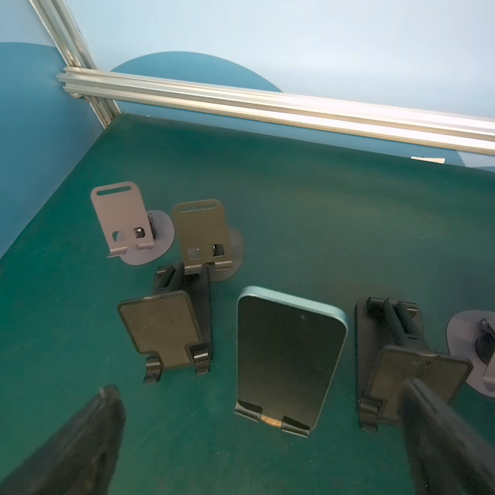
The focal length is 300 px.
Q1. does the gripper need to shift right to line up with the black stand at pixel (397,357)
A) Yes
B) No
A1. A

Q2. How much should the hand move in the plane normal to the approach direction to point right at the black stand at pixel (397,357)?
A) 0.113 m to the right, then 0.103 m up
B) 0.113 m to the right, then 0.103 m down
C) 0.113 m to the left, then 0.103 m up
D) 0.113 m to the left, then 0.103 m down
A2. B

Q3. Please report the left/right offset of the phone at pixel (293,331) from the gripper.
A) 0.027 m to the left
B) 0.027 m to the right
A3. B

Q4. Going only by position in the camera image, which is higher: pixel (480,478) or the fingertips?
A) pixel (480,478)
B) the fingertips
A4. B

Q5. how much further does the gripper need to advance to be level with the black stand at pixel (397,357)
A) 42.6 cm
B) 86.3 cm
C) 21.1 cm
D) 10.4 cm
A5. D

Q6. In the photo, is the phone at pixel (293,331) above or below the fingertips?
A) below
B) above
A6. B

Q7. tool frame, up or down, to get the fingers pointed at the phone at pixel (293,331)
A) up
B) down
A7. B

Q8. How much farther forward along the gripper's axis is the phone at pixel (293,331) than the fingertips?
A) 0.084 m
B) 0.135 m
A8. A

